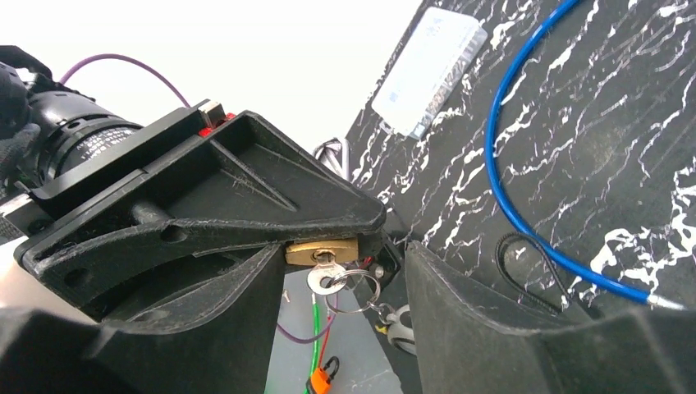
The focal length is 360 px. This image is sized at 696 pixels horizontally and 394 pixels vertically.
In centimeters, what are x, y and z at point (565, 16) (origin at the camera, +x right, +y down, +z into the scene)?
(27.5, -23.5, 44.7)

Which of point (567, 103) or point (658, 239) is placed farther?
point (567, 103)

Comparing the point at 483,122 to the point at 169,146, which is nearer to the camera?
the point at 169,146

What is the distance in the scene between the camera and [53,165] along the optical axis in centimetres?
16.6

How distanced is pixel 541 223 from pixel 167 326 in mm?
423

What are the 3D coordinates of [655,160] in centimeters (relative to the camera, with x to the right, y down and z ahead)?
(28.8, -3.8, 33.0)

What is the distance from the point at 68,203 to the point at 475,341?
145 mm

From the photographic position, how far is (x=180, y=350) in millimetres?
56

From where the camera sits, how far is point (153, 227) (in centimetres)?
12.5

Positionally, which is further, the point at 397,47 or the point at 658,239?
the point at 397,47

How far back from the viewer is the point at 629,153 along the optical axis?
1.145 ft

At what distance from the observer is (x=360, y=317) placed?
614mm

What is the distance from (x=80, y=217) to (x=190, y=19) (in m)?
0.646

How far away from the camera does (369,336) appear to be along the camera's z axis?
0.583 metres

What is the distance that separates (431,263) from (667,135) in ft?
1.163

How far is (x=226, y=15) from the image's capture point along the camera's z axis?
2.152ft

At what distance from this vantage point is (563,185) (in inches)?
15.47
